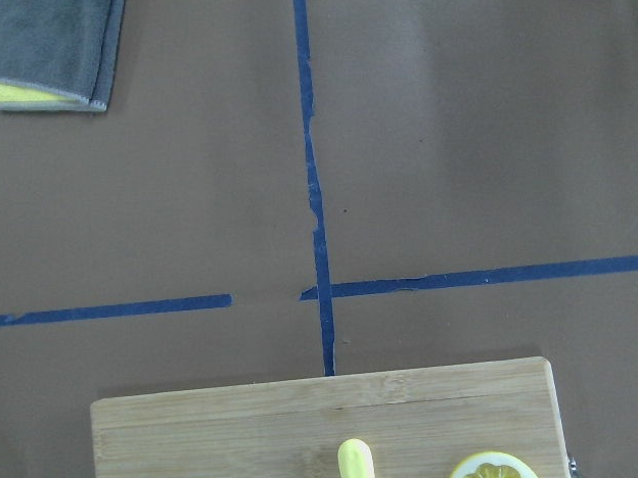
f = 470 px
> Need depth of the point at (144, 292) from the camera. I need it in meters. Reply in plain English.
The z-distance from the camera to the point at (144, 292) is 0.378 meters.
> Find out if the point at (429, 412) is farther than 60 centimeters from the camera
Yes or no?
no
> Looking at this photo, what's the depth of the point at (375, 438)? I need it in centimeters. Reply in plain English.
The depth of the point at (375, 438) is 31.6 centimeters.
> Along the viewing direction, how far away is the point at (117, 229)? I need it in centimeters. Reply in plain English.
Seen from the camera, the point at (117, 229) lies at a depth of 38.7 centimeters.
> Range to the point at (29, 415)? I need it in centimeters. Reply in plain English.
The z-distance from the camera to the point at (29, 415) is 39.1 centimeters.
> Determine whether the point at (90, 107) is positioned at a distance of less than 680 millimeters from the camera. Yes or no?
yes
